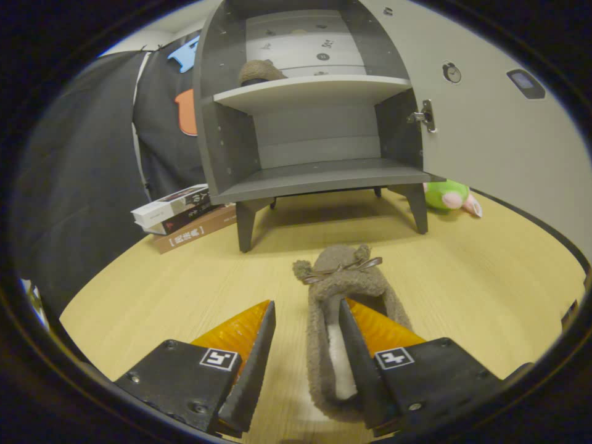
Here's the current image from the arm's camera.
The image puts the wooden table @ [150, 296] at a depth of 9 inches.
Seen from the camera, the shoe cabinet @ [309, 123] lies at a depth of 17 inches.
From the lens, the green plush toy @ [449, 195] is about 12 inches away.
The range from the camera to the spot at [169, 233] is 15 inches.
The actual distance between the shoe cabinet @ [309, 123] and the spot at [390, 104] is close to 8 inches.
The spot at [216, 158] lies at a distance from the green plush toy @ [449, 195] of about 16 inches.
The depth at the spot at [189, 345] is 3 inches.
